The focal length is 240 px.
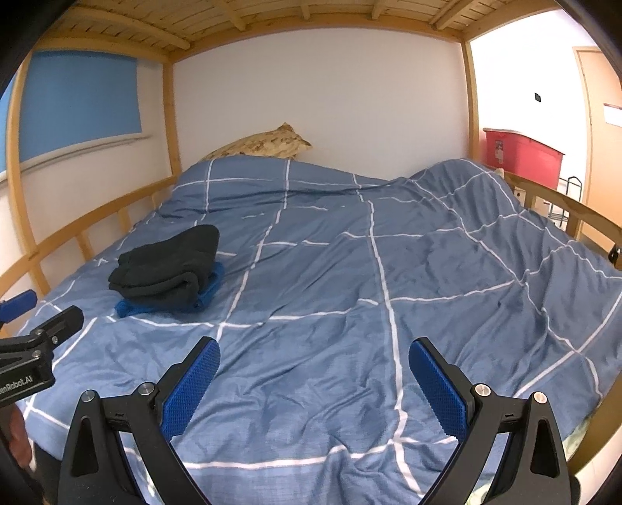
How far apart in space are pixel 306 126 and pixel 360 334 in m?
1.209

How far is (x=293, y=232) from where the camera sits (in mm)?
665

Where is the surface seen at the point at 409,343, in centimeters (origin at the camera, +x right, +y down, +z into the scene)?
(14.3, 11.4, 33.2)

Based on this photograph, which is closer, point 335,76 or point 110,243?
point 110,243

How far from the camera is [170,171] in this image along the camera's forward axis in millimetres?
1322

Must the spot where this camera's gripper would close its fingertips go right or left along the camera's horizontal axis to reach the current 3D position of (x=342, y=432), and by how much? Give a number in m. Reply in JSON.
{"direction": "right", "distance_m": 0.029}

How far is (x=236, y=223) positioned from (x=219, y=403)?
63.3cm

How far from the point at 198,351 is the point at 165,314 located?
1.367ft

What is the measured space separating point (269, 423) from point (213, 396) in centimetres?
8.4

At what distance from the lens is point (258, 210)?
33.53 inches

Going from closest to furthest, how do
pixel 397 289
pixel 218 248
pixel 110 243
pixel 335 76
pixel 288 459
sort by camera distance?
pixel 288 459, pixel 397 289, pixel 218 248, pixel 110 243, pixel 335 76

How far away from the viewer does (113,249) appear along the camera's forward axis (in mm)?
696

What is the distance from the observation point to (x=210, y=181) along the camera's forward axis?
0.890m

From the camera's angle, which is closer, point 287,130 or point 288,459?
point 288,459

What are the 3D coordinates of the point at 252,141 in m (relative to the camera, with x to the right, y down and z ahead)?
(-0.284, -0.577, 0.966)

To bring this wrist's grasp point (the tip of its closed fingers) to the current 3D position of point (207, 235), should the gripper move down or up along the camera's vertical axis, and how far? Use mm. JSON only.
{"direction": "up", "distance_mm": 103}

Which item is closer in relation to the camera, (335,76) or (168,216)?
(168,216)

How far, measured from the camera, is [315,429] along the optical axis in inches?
8.49

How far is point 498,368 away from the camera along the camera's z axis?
0.232 m

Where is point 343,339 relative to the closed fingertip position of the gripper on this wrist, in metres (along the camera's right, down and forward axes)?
(0.042, 0.072, 0.220)

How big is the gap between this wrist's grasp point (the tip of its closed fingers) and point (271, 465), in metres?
0.163

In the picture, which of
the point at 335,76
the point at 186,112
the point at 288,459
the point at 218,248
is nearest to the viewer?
the point at 288,459

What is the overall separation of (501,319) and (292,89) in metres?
1.389

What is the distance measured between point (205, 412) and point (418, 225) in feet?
2.369

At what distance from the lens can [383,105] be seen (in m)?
1.075

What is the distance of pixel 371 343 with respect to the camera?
339 millimetres

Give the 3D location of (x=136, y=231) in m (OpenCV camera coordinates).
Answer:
(-0.743, -0.152, 0.789)
